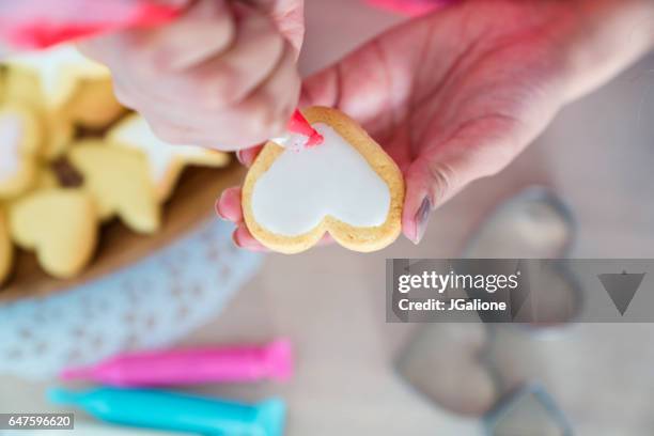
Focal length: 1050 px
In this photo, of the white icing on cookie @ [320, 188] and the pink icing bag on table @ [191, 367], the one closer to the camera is the white icing on cookie.
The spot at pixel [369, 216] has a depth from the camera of 37.9 centimetres.
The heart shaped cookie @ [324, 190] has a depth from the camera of 38.3 centimetres.
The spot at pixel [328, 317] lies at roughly 53.5 centimetres from the camera.
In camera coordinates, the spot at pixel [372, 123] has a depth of 46.5 centimetres.
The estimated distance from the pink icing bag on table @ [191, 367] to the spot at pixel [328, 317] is 7.3 centimetres.
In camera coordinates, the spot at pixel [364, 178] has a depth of 38.2 centimetres.
